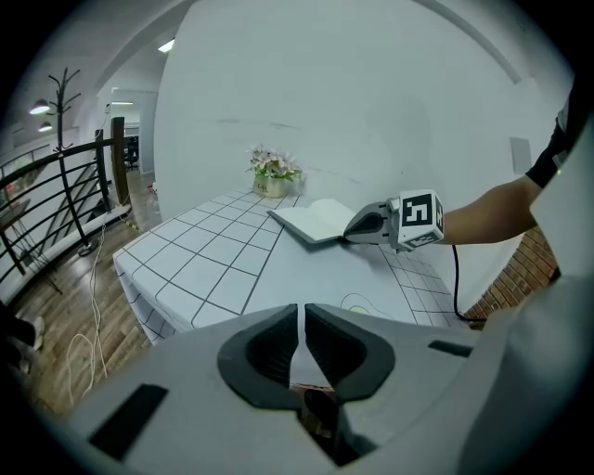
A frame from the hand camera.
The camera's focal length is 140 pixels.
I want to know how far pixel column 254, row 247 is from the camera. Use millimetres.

The image puts pixel column 254, row 247 at a depth of 271 millimetres.

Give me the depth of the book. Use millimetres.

Looking through the camera, the book is about 374 millimetres away.

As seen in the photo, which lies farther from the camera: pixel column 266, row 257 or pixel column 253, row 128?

Between pixel column 266, row 257 and pixel column 253, row 128, the greater distance from the camera belongs to pixel column 253, row 128.

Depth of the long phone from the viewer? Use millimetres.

I'd need a view that shows the long phone, and this one doesn't.

